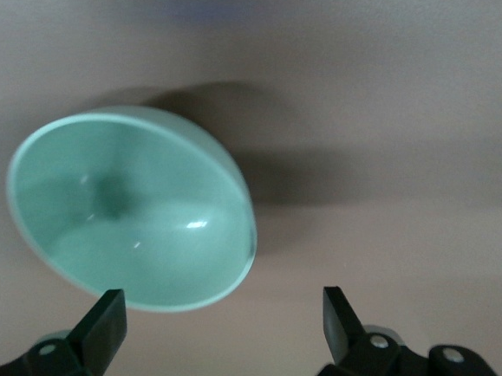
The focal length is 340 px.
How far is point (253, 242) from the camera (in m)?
0.200
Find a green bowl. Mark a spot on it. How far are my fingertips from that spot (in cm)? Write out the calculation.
Where the fingertips would meet: at (225, 291), depth ~ 16.4 cm
Green bowl: at (133, 206), depth ~ 23.1 cm
Forward = object depth - fingertip depth = 23.1 - 16.4 = 6.7 cm
Right of the fingertips ~ -6.8 cm
Down from the fingertips ~ -3.4 cm
Total distance = sqrt(forward**2 + right**2 + down**2) = sqrt(6.7**2 + (-6.8)**2 + (-3.4)**2) = 10.1 cm
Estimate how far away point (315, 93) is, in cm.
18.2
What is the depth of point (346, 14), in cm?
15.9
